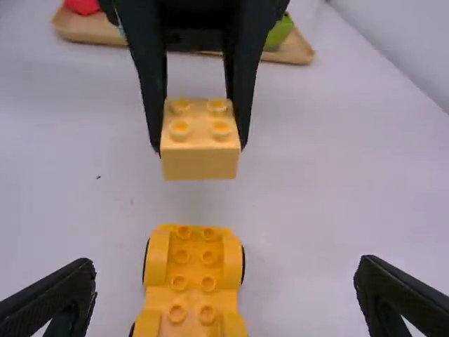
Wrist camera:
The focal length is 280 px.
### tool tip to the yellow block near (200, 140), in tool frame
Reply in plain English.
Using the gripper's own axes, the move from the fingertips to the yellow block near (200, 140) is 1.1 cm left, 3.6 cm up and 3.4 cm forward.

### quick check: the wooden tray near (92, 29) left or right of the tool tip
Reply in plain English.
Relative to the end effector, the wooden tray near (92, 29) falls on the left.

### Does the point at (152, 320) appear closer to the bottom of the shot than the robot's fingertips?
Yes.

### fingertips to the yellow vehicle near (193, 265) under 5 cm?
no

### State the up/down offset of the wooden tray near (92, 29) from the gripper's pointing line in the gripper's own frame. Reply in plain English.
In end-effector coordinates, the vertical delta from the gripper's pointing axis to the wooden tray near (92, 29) is 8.5 cm up.

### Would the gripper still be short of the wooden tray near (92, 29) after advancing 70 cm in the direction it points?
no

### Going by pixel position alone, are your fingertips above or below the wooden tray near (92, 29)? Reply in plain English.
The fingertips appear below the wooden tray near (92, 29) in the image.

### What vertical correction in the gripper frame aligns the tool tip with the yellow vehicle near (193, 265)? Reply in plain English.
The up/down move of the end effector in its own frame that lines it up with the yellow vehicle near (193, 265) is 4.8 cm down.

